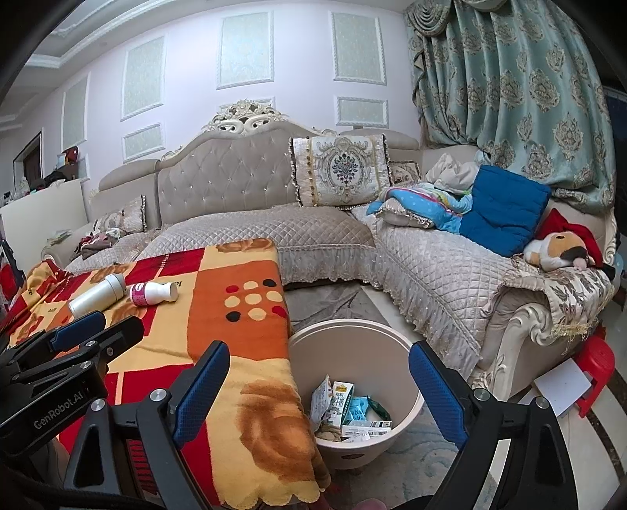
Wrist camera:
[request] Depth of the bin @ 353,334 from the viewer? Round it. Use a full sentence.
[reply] Measured from the camera, the bin @ 353,334 is 0.5 m away.
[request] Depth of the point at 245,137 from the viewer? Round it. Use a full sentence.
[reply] Measured from the camera, the point at 245,137 is 1.5 m away.
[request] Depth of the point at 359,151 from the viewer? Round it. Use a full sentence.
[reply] Measured from the camera, the point at 359,151 is 1.5 m away.
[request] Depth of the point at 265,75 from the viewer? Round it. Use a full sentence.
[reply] Measured from the camera, the point at 265,75 is 1.4 m away.
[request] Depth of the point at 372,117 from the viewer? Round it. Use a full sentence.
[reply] Measured from the camera, the point at 372,117 is 1.7 m away.
